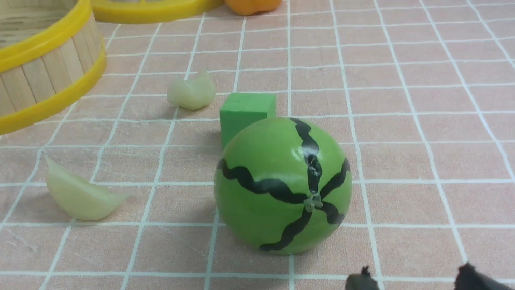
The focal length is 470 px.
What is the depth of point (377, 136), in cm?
34.7
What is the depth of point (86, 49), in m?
0.429
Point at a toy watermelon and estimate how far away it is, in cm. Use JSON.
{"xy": [283, 173], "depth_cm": 23.0}
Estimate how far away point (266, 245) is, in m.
0.258
